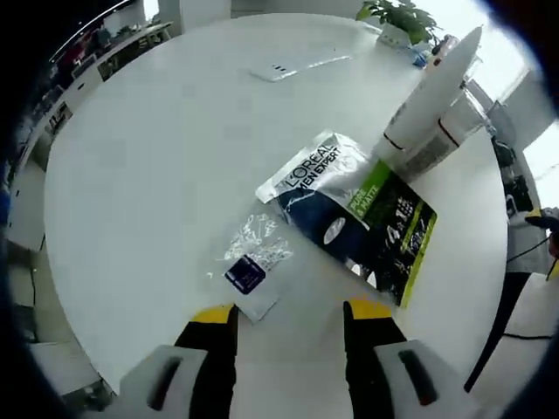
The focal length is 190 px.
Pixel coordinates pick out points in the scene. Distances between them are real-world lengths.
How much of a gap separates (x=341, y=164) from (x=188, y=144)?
154mm

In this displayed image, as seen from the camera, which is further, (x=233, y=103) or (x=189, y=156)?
(x=233, y=103)

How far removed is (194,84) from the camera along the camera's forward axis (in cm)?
19.1

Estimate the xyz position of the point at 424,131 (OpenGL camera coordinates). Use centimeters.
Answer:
(11.2, 7.4, -10.8)

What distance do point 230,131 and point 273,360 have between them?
0.213 meters

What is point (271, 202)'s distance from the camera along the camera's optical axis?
145 mm

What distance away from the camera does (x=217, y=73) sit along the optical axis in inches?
7.95

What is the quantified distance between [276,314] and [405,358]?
99 millimetres

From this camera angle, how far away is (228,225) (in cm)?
14.0

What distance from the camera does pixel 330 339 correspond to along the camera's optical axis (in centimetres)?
12.3

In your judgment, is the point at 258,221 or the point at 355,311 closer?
the point at 355,311

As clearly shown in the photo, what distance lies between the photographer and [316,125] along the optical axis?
0.592ft

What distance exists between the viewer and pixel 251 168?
0.157 m

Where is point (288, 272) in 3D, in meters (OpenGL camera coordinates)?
(0.001, -0.039, -0.135)

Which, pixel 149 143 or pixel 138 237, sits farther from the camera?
pixel 149 143

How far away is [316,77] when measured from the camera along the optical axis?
0.715ft

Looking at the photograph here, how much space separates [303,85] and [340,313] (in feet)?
0.893
